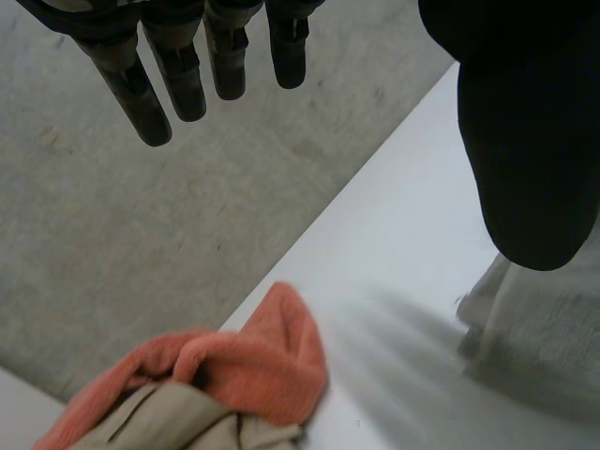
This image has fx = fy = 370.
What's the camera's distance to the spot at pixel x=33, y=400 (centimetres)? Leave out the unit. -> 57.2
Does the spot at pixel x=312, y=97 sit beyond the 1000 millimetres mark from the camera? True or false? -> False.
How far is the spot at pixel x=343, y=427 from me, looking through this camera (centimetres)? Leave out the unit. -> 28.4
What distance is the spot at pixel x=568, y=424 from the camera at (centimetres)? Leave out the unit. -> 18.2
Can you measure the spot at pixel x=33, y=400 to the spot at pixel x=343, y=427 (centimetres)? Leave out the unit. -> 54.9
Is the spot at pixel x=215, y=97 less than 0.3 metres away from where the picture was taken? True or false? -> False.
